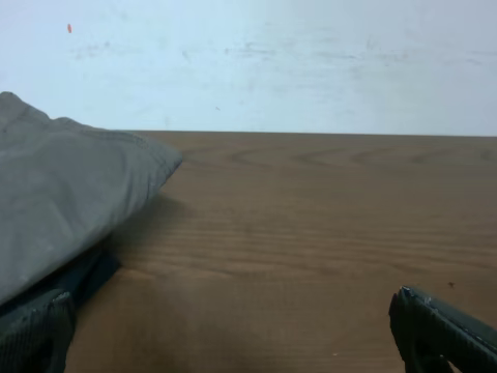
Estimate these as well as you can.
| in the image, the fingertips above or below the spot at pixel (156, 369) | above |
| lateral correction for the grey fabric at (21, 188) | left |
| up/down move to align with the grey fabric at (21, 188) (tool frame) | 3.6 cm down |
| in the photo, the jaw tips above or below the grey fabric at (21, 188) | below |
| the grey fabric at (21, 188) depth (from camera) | 24.4 cm |
